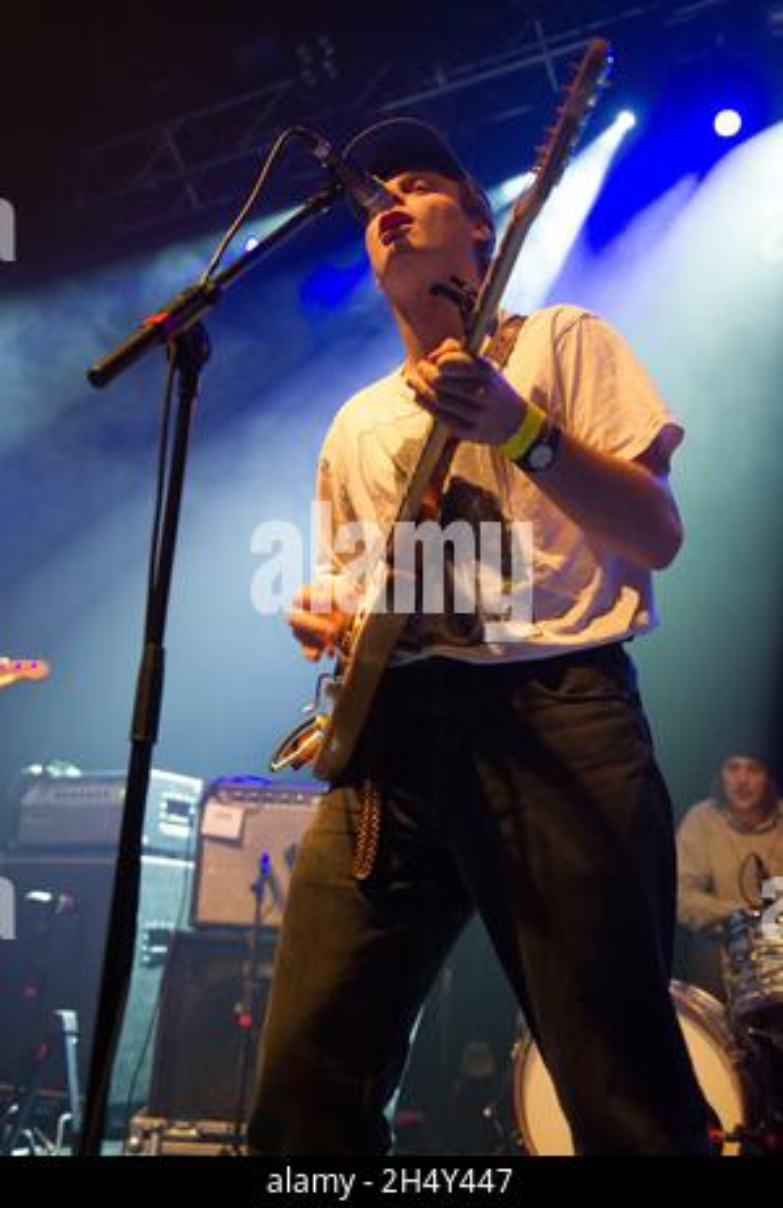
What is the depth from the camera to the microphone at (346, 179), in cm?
265.6
